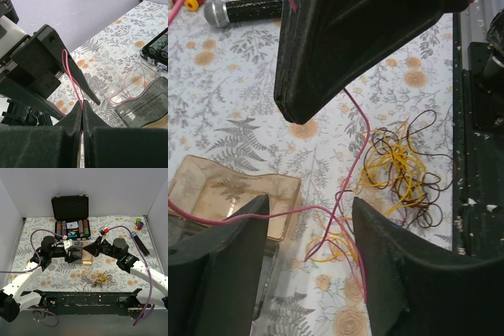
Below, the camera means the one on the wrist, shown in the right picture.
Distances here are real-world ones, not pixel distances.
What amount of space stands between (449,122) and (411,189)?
0.139m

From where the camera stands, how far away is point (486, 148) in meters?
0.438

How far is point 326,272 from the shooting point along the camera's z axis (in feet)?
1.139

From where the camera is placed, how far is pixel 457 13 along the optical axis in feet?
1.892

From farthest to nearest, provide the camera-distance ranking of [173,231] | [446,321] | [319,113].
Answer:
[319,113] → [173,231] → [446,321]

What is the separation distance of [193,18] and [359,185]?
52.5 cm

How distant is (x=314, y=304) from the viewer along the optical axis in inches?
12.98

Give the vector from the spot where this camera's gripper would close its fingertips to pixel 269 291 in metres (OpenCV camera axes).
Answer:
(-0.069, 0.134, 0.183)

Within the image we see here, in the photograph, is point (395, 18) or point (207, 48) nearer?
point (395, 18)

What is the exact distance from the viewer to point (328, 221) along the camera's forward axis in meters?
0.378

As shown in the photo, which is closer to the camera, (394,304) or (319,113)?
(394,304)

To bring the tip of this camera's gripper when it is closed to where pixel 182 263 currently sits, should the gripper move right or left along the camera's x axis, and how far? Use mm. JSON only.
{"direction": "left", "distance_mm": 17}

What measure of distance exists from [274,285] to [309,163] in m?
0.178

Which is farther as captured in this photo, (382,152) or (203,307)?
(382,152)

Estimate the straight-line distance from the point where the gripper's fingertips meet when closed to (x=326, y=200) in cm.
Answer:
24.4

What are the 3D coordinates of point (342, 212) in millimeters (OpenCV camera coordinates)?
(9, 62, 383)

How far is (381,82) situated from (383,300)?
0.459 m

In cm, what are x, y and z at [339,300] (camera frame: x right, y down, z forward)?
(0.4, 16.1, 33.3)

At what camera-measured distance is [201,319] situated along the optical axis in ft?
0.199

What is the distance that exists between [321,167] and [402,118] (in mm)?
160

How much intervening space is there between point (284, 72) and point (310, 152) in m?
0.325

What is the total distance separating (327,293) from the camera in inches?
13.22

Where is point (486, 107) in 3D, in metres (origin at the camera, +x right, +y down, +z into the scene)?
(0.244, -0.099, 0.466)

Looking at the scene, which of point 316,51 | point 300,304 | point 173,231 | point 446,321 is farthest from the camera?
point 173,231

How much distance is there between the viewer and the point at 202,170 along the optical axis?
1.223 feet

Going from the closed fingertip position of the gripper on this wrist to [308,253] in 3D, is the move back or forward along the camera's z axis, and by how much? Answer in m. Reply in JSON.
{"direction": "forward", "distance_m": 0.208}

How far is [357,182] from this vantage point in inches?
15.95
